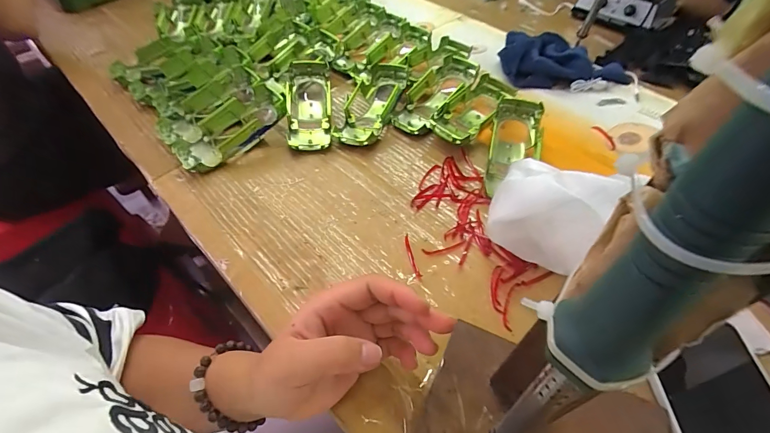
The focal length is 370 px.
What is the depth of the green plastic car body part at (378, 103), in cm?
46.7
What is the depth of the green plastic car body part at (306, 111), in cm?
47.4
